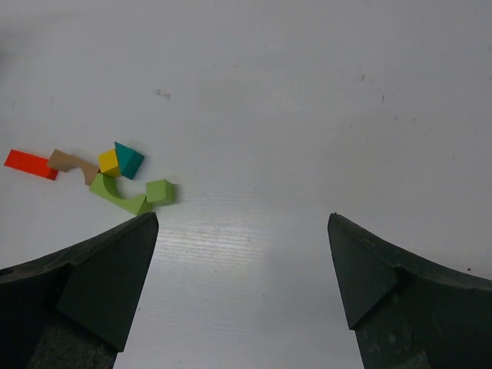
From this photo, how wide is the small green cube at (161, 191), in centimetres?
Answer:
My estimate is 3.4 cm.
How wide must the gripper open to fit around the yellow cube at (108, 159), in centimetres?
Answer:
About 2.5 cm, judging by the image.
